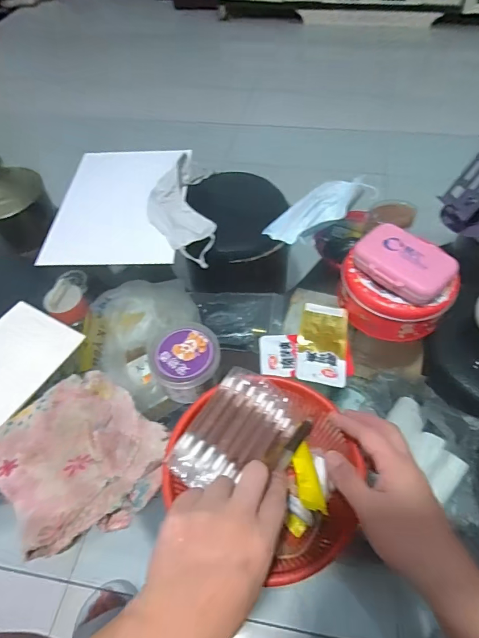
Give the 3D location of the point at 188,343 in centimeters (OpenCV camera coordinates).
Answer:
(-5.7, 2.7, 44.1)

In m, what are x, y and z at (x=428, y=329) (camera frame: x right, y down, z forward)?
(0.231, 0.013, 0.485)

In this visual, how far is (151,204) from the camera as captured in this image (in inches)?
25.17

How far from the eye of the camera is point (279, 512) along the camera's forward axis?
0.944ft

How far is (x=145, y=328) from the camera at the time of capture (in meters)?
0.594

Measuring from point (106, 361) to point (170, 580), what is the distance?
368mm

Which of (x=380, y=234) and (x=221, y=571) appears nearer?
(x=221, y=571)

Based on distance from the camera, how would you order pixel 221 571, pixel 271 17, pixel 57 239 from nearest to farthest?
pixel 221 571, pixel 57 239, pixel 271 17

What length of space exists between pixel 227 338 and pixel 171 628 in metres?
0.465

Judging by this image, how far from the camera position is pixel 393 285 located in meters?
0.440

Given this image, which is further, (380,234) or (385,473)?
(380,234)

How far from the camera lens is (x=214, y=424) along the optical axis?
34.4 centimetres

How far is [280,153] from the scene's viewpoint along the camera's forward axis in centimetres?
164.3

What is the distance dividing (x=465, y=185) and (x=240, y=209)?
0.446 meters

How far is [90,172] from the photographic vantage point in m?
0.722

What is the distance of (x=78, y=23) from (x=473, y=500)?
1.975 metres

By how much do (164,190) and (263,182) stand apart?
281 millimetres

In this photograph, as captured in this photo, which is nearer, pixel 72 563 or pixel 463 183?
pixel 463 183

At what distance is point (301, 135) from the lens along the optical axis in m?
1.619

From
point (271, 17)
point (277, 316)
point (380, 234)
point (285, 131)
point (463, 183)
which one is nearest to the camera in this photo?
point (380, 234)

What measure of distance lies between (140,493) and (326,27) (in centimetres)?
267.9

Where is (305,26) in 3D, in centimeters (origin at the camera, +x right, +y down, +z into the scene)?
(37.2, -165.5, 224.4)

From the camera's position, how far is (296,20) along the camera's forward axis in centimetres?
226.0
